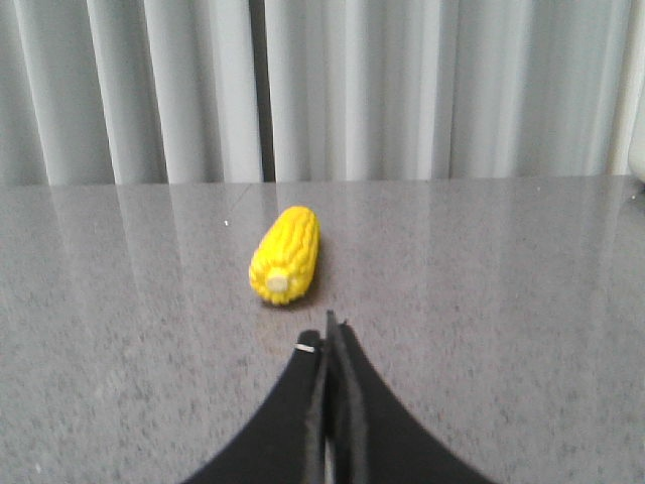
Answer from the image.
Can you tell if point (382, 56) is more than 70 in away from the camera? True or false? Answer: false
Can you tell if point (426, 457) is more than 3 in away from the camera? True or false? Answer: false
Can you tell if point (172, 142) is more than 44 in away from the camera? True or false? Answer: false
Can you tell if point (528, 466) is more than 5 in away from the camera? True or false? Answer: true
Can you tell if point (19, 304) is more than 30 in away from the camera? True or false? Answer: false
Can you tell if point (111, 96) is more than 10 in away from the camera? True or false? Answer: true
